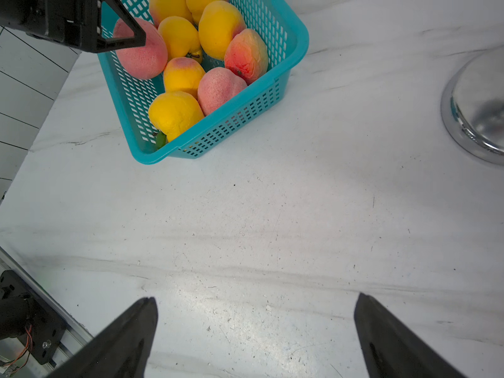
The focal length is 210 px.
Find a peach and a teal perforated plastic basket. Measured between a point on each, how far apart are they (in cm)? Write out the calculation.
Peach: pixel (220, 84), depth ≈ 30.0 cm
Teal perforated plastic basket: pixel (269, 16), depth ≈ 29.2 cm
Gap in the image plane ≈ 10.8 cm
Depth gap = 30.0 - 29.2 = 0.8 cm
Straight-line distance = √(gap in the image plane² + depth gap²) = √(10.8² + 0.8²) = 10.8 cm
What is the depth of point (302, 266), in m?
0.295
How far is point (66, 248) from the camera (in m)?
0.411
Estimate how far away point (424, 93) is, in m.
0.300
